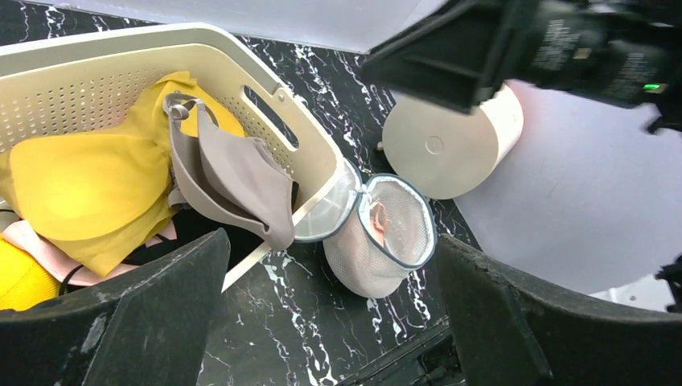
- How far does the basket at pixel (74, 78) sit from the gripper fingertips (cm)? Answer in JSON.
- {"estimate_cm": 35.4}
